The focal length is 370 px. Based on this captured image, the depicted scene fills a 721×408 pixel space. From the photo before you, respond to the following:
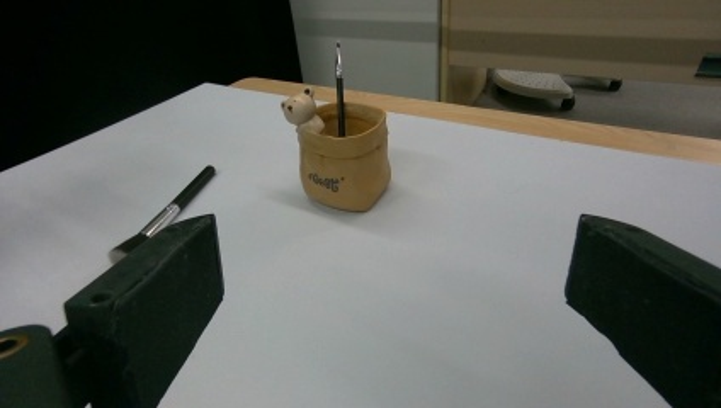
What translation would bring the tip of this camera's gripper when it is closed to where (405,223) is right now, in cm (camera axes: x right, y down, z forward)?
(3.0, 1.1, 20.3)

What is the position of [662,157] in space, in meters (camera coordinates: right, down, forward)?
(0.292, -0.045, 0.354)

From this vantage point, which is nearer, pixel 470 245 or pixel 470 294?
pixel 470 294

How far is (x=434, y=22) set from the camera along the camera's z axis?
4.621 ft

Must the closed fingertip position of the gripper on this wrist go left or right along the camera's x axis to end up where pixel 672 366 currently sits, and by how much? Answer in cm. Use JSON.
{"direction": "right", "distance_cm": 4.9}

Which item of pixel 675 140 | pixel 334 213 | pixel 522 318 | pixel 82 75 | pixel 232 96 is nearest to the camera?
pixel 522 318

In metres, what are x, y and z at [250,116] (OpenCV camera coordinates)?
(-0.159, -0.127, 0.539)

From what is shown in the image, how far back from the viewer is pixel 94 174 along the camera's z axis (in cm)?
44.7

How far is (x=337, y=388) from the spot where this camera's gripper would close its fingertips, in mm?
140

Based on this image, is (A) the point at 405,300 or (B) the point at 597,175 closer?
(A) the point at 405,300

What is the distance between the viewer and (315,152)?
0.307 m

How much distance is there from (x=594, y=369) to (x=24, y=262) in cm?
44.8

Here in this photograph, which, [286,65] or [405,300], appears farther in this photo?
[286,65]

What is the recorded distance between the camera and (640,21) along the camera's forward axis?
111.4cm

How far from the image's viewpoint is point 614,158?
1.173 feet

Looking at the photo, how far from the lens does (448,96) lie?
1.593 metres

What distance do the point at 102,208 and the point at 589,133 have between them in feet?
1.814

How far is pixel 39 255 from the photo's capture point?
33.4 cm

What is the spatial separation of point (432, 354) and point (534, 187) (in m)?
0.195

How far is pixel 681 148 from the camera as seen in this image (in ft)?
1.264

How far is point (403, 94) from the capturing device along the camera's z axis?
164.6cm

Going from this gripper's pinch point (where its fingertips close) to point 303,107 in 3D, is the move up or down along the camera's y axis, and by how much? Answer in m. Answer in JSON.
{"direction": "up", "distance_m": 0.083}

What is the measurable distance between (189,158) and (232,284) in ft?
0.777

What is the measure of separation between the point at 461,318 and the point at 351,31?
1.602 meters

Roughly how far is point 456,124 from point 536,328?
0.279m

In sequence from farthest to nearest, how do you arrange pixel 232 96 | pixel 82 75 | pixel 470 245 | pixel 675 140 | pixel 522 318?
pixel 82 75
pixel 232 96
pixel 675 140
pixel 470 245
pixel 522 318

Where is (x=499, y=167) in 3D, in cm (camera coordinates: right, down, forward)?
(13.9, -3.6, 36.7)
